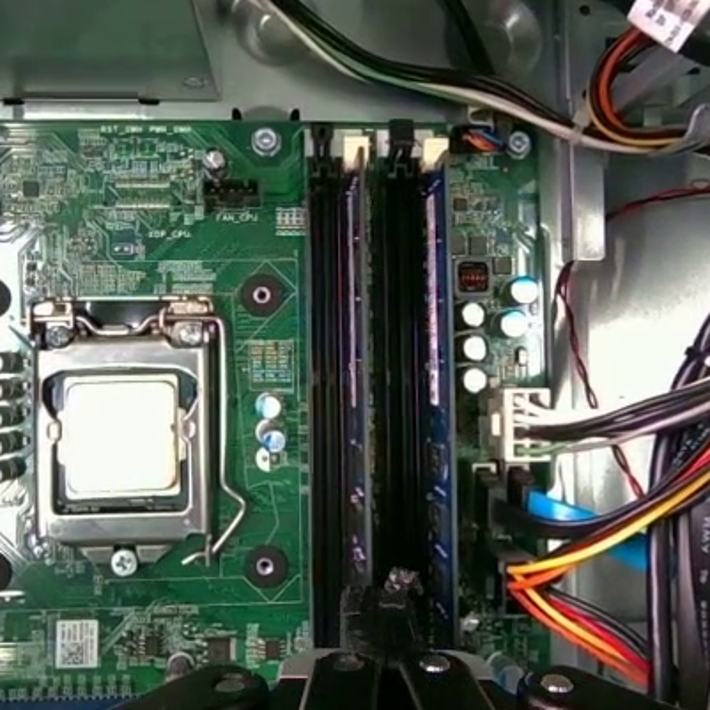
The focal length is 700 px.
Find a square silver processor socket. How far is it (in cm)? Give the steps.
Position in the image: (121, 447)
Endpoints: (118, 376), (123, 498)
Size in the image = sqrt((123 - 118)**2 + (498 - 376)**2) = 122 px
Real size ~ 3.3 cm
Depth = focal length * real size / size in the image = 700 * 3.3 / 122 = 18.9 cm
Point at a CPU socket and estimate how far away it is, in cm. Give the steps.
Position in the image: (130, 370)
Endpoints: (126, 299), (134, 549)
Size in the image = sqrt((134 - 126)**2 + (549 - 299)**2) = 250 px
Real size ~ 6.7 cm
Depth = focal length * real size / size in the image = 700 * 6.7 / 250 = 18.8 cm
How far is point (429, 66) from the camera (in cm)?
19.9
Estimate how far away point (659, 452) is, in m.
0.16
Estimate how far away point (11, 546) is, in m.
0.19
